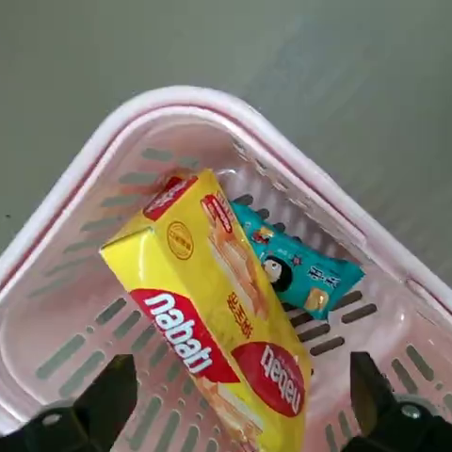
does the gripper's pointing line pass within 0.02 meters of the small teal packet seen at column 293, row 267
No.
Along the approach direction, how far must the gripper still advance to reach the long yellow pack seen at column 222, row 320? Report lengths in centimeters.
6.4
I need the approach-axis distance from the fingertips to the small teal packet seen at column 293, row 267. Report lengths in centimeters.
13.0
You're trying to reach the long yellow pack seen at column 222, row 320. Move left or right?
left
